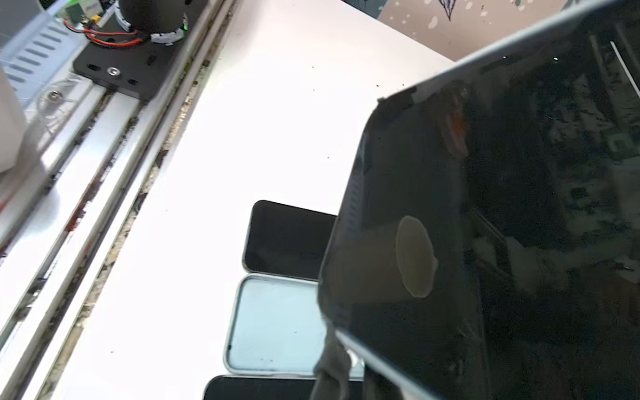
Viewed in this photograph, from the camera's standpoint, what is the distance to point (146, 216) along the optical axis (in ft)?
1.004

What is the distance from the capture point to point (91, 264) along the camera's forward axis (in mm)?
285

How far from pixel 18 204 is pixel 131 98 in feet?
0.416

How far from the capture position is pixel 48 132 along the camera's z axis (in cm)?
30.1

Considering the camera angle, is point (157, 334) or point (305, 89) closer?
point (157, 334)

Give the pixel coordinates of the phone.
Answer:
(588, 233)

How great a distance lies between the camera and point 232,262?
0.314 meters

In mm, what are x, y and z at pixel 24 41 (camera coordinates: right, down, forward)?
(-280, -144, 324)

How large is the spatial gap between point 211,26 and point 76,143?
0.215 meters

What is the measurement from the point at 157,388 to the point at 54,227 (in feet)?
0.474

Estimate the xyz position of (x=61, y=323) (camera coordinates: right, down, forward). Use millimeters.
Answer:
(-188, 83, 266)

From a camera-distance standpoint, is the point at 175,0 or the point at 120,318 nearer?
the point at 120,318

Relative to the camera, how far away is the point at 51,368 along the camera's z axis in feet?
0.839

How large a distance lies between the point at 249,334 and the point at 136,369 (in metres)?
0.081

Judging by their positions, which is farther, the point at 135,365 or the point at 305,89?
the point at 305,89

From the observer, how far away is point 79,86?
324mm

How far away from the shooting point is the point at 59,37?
33.5 cm

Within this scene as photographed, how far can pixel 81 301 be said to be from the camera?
0.274 m
